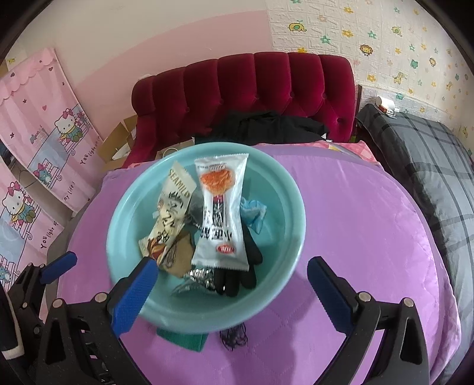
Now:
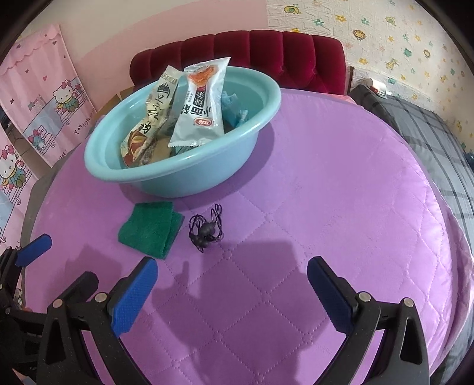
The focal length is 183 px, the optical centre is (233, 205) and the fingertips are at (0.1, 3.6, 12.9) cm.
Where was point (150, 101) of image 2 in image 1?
[162, 206]
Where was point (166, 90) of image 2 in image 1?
[178, 200]
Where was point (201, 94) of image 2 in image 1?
[219, 207]
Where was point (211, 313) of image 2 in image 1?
out of view
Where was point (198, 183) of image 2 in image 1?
[225, 305]
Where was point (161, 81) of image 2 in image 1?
[172, 188]
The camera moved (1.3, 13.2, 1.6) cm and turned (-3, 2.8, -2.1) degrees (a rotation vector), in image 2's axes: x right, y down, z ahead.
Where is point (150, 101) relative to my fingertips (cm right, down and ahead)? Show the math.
Match in image 1: (162, 206)
Lens distortion: too large to triangulate
Estimated depth ≈ 20.8 cm
Right of the camera ≈ -11.8 cm
Down from the camera ≈ -14.6 cm
Offset = (right, down, depth) - fingertips = (-11.8, -14.6, 20.8) - (0.1, 3.6, 12.9) = (-11.9, -18.2, 7.9) cm
If I closed now, would that point be between the fingertips? no
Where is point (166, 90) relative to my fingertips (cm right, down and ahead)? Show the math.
Match in image 1: (178, 200)
Lens distortion: too large to triangulate
Estimated depth ≈ 19.5 cm
Right of the camera ≈ -8.9 cm
Down from the camera ≈ -15.1 cm
Offset = (right, down, depth) - fingertips = (-8.9, -15.1, 19.5) - (0.1, 3.6, 12.9) = (-9.0, -18.7, 6.6) cm
If I closed now, would that point be between the fingertips? no
